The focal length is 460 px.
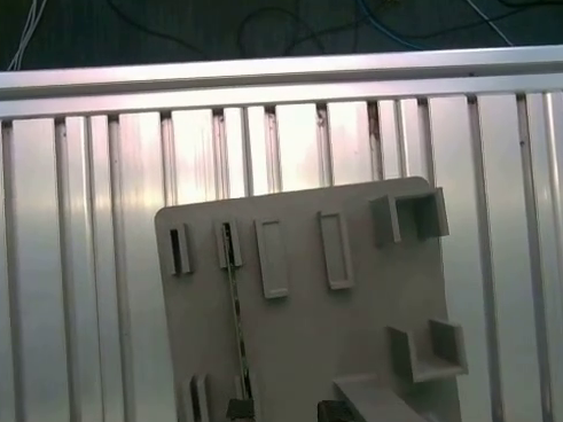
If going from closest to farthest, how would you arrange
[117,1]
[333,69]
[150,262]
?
[150,262]
[333,69]
[117,1]

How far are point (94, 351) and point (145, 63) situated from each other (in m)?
0.99

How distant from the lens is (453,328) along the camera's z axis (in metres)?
0.30

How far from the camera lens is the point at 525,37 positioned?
4.292ft

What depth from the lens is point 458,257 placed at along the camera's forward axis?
0.35m

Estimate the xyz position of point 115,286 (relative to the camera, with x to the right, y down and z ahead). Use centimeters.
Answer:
(-12.4, 5.6, 32.8)

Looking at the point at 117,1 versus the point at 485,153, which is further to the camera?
the point at 117,1

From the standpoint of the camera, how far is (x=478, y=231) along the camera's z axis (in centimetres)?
35.7

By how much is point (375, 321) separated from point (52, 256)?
24.4cm

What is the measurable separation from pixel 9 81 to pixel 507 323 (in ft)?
1.37

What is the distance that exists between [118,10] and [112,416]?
1.12 meters

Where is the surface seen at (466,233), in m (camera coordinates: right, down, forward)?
(0.141, 0.018, 0.356)

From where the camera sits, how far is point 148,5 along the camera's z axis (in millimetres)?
1181

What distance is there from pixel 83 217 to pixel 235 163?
0.12m

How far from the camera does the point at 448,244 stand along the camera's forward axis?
35.3cm

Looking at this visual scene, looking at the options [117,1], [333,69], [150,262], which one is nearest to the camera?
[150,262]

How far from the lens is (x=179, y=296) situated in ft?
1.06

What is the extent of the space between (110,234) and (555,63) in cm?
36.8

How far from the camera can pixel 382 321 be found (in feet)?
1.10

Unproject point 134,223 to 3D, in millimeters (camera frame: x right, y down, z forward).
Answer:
(-110, 9, 335)

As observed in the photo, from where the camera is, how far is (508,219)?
360mm

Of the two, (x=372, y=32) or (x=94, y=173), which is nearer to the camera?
(x=94, y=173)

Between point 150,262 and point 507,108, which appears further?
point 507,108
